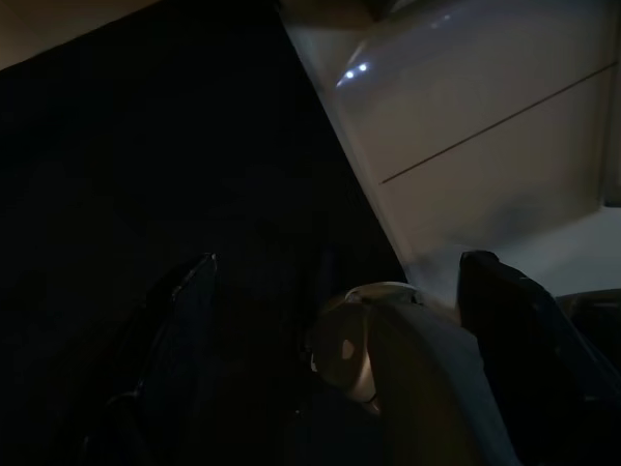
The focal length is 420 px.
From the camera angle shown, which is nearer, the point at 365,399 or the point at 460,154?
the point at 365,399

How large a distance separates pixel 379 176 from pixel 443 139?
135 millimetres

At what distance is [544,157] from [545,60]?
0.589 ft

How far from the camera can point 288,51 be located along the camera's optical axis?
662 millimetres

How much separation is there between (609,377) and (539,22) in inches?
35.17

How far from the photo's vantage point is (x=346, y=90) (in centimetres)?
68.1

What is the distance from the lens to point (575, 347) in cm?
7.1

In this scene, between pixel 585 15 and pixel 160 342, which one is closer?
pixel 160 342

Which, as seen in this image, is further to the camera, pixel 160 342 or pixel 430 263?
pixel 430 263

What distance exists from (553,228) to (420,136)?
12.88 inches

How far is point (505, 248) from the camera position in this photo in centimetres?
77.0

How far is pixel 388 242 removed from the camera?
70.2cm

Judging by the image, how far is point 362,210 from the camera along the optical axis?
0.692m

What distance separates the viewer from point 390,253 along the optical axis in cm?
70.3

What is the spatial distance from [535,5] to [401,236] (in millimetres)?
499

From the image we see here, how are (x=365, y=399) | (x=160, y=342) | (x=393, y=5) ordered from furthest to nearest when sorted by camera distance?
(x=393, y=5) → (x=365, y=399) → (x=160, y=342)

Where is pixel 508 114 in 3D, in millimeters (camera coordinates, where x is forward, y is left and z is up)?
(755, -361, 216)

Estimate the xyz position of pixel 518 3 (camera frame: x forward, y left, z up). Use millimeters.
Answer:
(754, -381, 420)

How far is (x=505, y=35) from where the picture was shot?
75.4 cm

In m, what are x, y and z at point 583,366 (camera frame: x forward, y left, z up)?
(0.069, -0.045, -0.022)

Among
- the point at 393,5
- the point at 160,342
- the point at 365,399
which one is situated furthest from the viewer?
the point at 393,5

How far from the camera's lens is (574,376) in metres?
0.068
